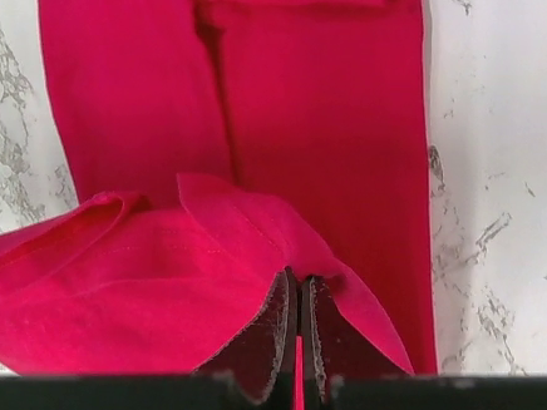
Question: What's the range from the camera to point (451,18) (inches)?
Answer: Close to 7.6 in.

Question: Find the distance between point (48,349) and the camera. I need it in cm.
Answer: It's about 23.4 cm away.

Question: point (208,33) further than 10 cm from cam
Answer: Yes

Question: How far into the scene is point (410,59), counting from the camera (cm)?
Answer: Depth: 19.9 cm.

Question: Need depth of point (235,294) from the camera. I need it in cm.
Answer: That's 20.9 cm.

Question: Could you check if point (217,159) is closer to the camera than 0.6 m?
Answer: Yes

